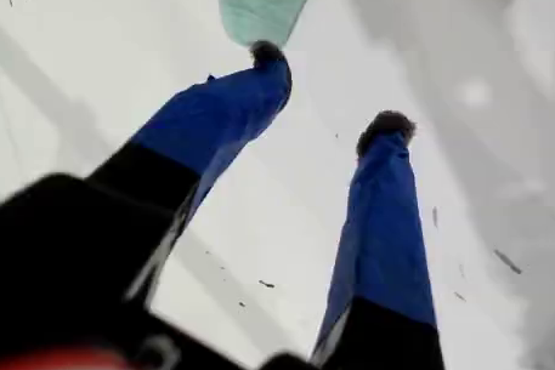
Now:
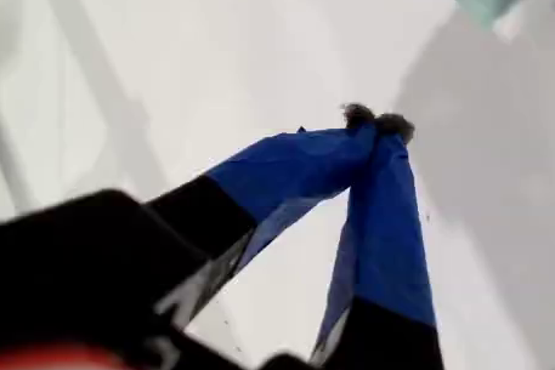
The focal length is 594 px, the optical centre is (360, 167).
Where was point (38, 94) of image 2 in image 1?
out of view
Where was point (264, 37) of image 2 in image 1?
[175, 18]
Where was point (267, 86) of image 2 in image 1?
[190, 57]
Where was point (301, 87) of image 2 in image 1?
[217, 51]
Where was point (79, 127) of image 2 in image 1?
[30, 137]
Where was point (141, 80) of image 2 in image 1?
[78, 81]
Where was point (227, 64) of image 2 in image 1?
[151, 48]
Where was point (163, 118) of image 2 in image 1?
[107, 107]
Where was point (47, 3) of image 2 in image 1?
out of view
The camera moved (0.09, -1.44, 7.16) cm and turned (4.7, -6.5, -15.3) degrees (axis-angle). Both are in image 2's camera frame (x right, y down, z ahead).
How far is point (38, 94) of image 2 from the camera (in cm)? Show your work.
In image 1: out of view, so can't triangulate
Depth: about 37.6 cm
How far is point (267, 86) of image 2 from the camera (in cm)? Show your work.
In image 1: (190, 57)
Lens distortion: small
Without the rotation = (190, 57) rotated by (-4.7, 6.5, 15.3) degrees = (289, 78)
Disparity in x = 289 - 267 = 22 px
Pixels from centre = 289 - 360 = -71 px
Depth = (focal length * move right - pixels from centre * move ahead) / disparity = (594 * 0.09 - (-71) * 7.16) / 22 = (53.46 - (-508.36)) / 22 = 561.82 / 22 = 25.5 cm
